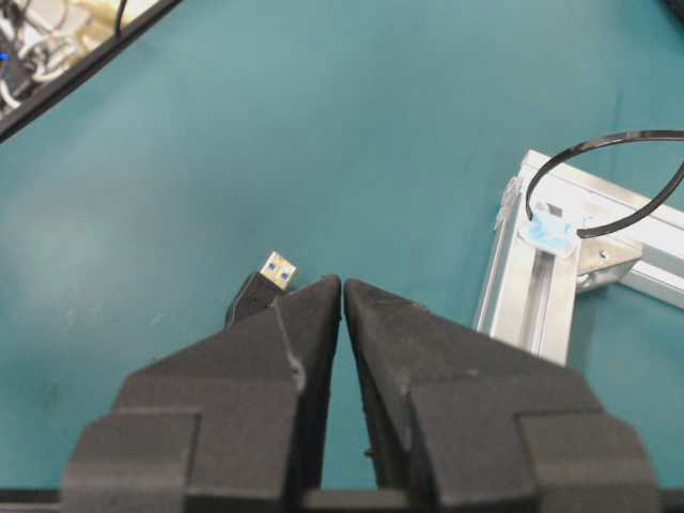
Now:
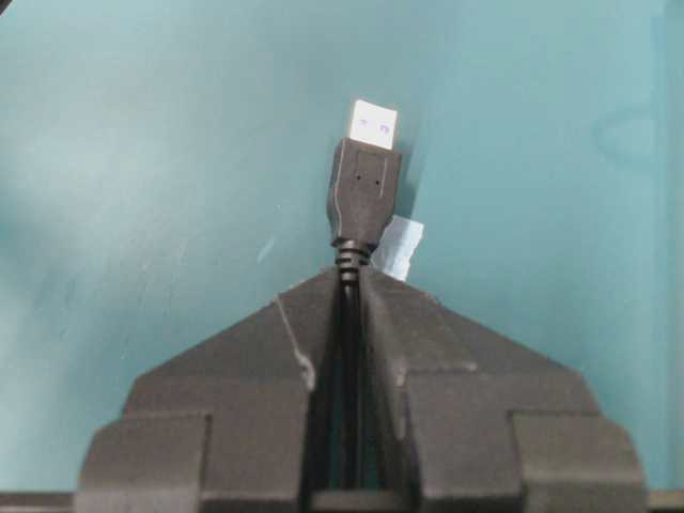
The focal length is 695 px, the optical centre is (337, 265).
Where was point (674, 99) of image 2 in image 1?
hidden
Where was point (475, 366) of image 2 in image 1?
on the gripper
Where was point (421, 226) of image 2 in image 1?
hidden
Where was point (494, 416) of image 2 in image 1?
on the gripper
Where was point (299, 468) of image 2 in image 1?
on the gripper
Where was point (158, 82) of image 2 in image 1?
[126, 257]
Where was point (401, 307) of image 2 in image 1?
on the gripper
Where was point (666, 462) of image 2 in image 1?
out of view
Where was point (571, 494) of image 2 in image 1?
on the gripper
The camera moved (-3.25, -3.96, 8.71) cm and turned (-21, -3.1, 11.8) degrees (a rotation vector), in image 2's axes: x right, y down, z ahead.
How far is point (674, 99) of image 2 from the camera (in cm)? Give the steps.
Same point in image 1: hidden, so can't triangulate
Depth ~ 17.8 cm
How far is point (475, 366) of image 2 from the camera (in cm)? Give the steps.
Same point in image 1: it moves with the camera, so can't triangulate
Depth ~ 9.8 cm
